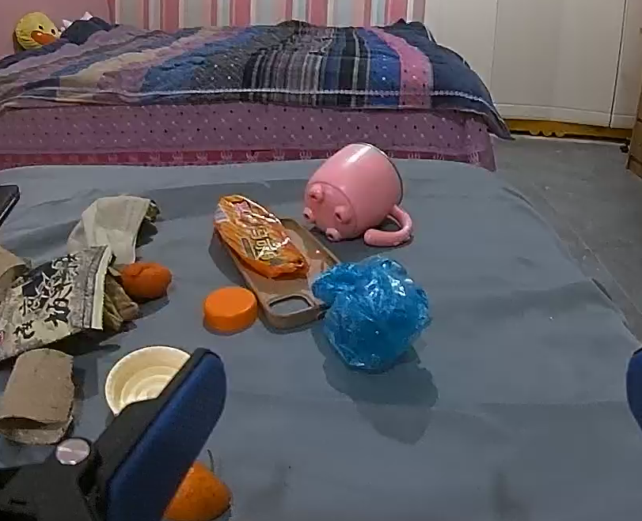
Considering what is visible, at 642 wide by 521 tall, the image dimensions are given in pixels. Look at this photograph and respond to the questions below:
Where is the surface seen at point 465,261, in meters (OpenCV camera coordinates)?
(0.122, 0.002, 0.402)

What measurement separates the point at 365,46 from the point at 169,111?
0.678 meters

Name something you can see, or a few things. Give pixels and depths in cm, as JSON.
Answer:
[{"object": "orange lid", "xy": [229, 308], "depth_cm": 34.3}, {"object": "blue plastic bag", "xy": [372, 313], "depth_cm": 27.8}, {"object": "phone case", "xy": [286, 300], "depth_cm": 36.7}, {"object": "orange wrapper", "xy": [258, 248], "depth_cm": 40.9}, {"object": "pink mug", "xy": [351, 194], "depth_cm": 42.0}]

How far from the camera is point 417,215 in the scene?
1.569 feet

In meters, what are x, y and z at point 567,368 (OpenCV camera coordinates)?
(0.156, 0.074, 0.282)

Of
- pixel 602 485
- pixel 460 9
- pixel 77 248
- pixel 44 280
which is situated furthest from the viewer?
pixel 460 9

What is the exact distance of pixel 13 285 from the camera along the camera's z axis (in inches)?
13.42

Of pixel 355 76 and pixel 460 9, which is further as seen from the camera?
pixel 460 9

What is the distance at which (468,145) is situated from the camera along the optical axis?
1.249m

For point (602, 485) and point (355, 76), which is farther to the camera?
point (355, 76)

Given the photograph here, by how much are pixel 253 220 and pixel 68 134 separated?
4.013 ft

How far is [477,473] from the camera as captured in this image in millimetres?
226

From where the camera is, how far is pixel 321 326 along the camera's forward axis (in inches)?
13.36

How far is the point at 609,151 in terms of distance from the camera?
2331 millimetres

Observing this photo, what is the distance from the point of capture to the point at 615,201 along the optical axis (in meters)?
1.735

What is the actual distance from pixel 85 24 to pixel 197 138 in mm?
1862

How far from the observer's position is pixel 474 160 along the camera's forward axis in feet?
4.100

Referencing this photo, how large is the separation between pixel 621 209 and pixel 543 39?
123.1cm
